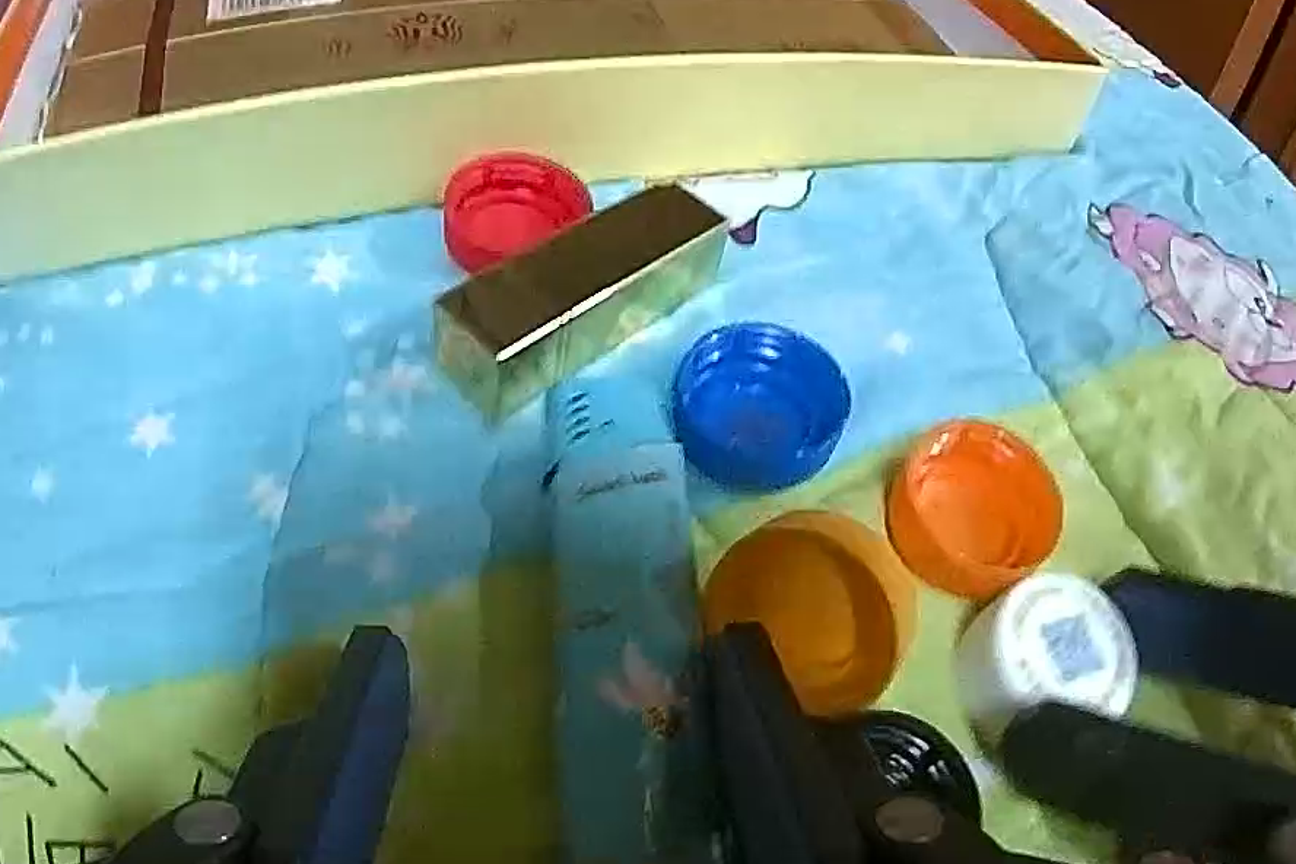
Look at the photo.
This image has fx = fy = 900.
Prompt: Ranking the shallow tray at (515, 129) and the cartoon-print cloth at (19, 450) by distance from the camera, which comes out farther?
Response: The shallow tray.

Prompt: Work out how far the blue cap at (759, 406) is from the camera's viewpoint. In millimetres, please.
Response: About 159 mm.

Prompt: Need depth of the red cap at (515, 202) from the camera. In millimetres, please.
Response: About 182 mm.

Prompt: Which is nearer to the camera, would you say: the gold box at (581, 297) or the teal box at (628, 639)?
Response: The teal box.

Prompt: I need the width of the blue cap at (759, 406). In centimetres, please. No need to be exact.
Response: About 3 cm.

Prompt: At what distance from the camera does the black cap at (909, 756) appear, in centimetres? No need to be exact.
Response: About 11 cm.

